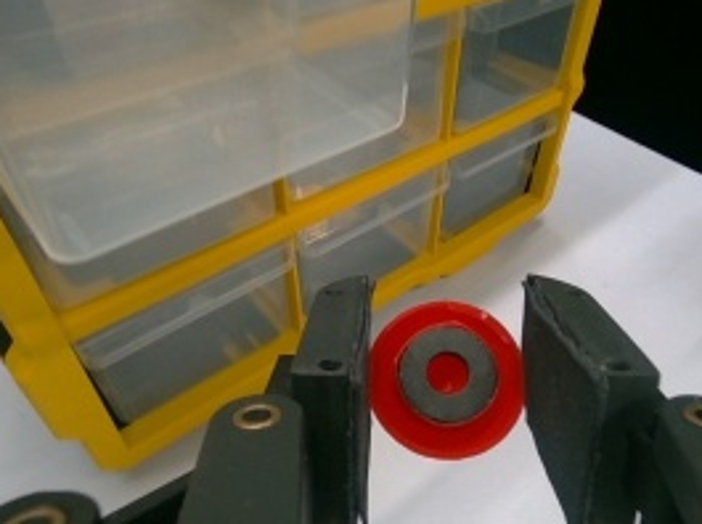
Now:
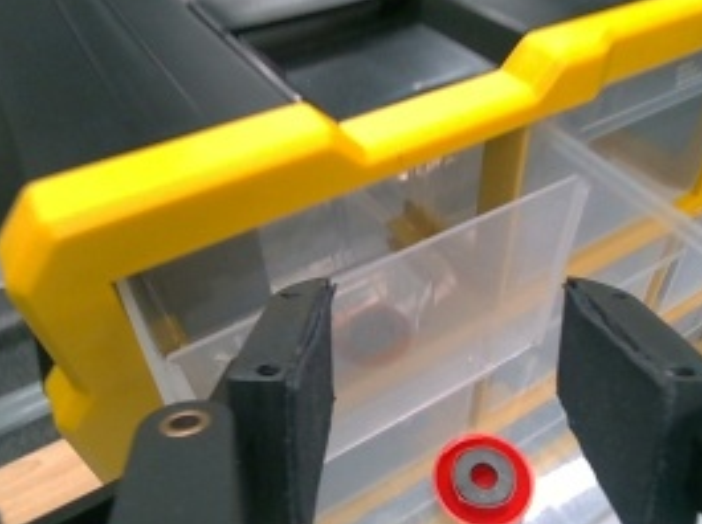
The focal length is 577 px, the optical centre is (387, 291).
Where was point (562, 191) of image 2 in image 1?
out of view
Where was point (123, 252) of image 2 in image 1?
out of view
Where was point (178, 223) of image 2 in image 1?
out of view
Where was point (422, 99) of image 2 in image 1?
out of view
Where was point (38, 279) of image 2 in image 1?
out of view
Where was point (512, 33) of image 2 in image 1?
out of view
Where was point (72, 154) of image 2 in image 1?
out of view
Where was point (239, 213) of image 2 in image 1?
out of view
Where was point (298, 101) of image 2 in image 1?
out of view
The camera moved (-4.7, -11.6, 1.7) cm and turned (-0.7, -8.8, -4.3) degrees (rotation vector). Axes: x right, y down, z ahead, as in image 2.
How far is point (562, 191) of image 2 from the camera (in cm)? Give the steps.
Same point in image 1: out of view, so can't triangulate
Estimated depth ≈ 15.2 cm
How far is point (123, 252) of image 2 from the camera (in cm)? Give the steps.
Same point in image 1: out of view, so can't triangulate
Estimated depth ≈ 11.2 cm
